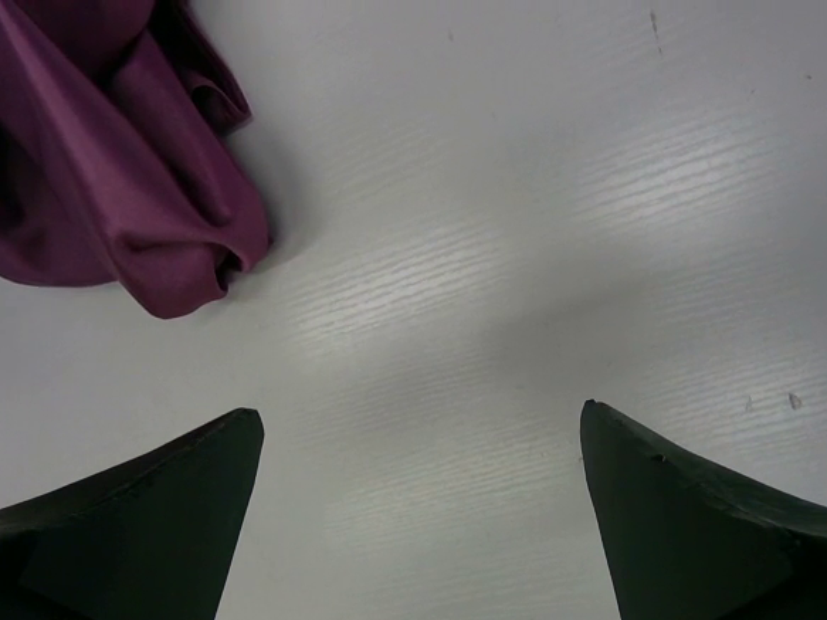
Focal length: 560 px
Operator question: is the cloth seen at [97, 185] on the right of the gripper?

No.

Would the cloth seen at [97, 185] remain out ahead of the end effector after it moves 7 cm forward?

Yes.

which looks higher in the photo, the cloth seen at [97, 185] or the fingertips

The cloth seen at [97, 185].

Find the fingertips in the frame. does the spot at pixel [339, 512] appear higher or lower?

Lower.

